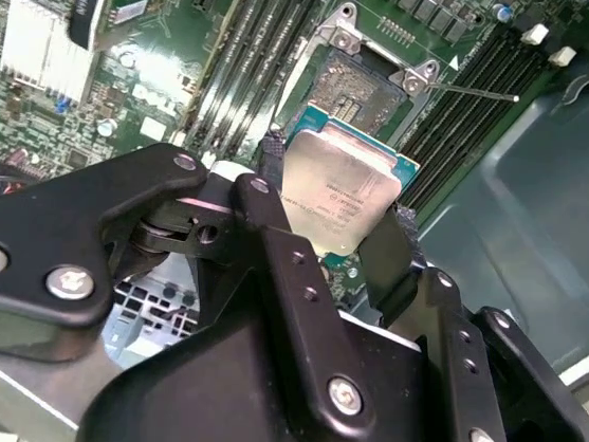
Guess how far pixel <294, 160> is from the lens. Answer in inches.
Pixel <294, 160> sits about 6 inches away.
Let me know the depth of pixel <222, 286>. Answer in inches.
About 4 inches.
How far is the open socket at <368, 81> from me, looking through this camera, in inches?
About 9 inches.
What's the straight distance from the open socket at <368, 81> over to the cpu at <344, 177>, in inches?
Just about 5 inches.
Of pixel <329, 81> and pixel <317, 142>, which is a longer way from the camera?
Pixel <329, 81> lies farther out.
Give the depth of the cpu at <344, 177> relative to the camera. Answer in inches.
Roughly 6 inches.
